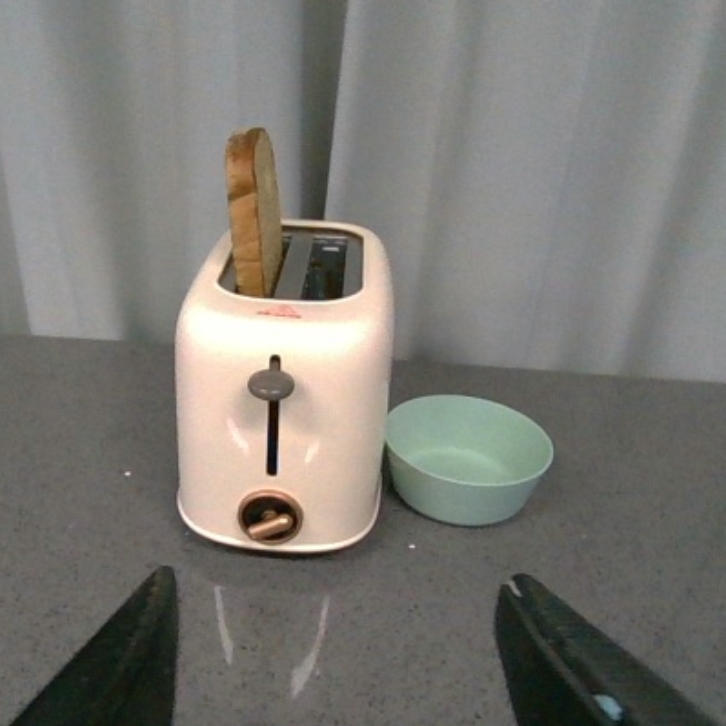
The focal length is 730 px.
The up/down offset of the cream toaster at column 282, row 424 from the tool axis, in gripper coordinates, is 12.3 cm down.
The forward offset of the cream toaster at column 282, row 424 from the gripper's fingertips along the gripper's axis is 27.5 cm.
